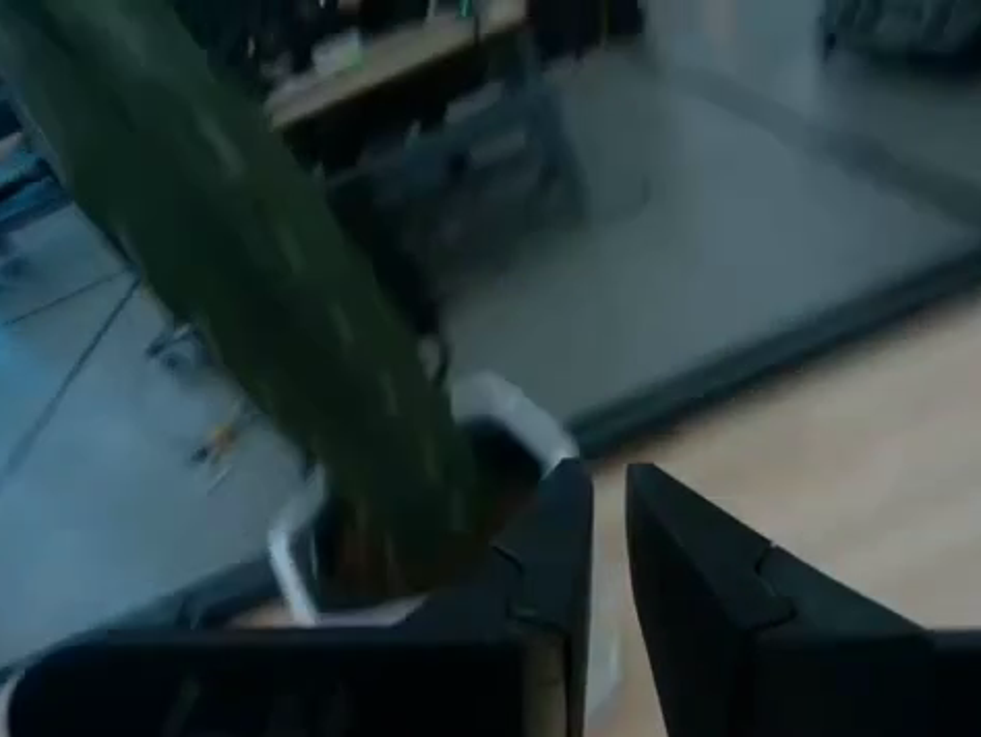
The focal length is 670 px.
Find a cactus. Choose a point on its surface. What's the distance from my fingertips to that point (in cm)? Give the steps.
Where the fingertips would meet: at (605, 495), depth ≈ 11.0 cm
Cactus: at (228, 270), depth ≈ 20.0 cm
Forward = object depth - fingertip depth = 20.0 - 11.0 = 9.0 cm
Right of the fingertips ≈ -10.4 cm
Down from the fingertips ≈ -5.1 cm
Straight-line distance = √(forward² + right² + down²) = √(9.0² + (-10.4)² + (-5.1)²) = 14.7 cm
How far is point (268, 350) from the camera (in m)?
0.217
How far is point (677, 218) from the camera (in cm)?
243.5
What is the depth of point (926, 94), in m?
2.523
